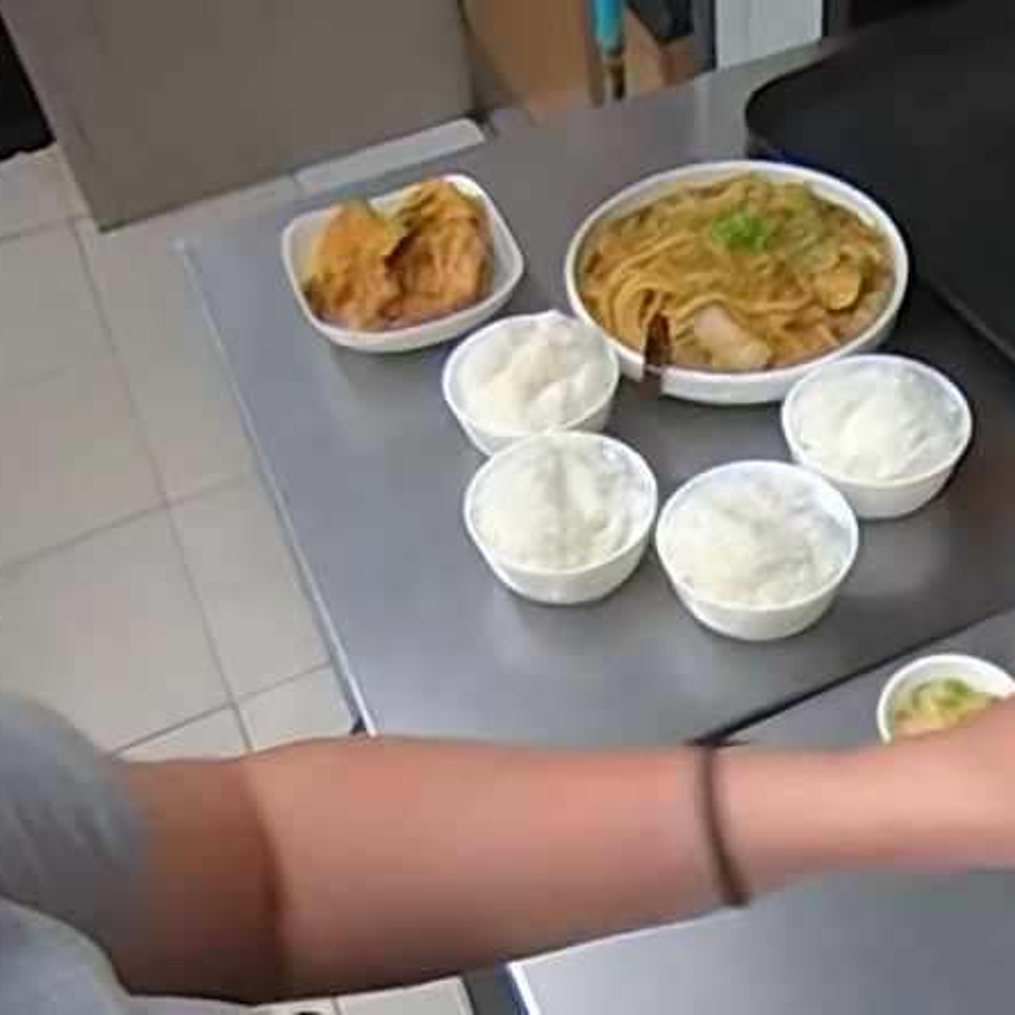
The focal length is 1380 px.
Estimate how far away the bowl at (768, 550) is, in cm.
76.3
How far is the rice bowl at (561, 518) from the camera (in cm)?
78.9
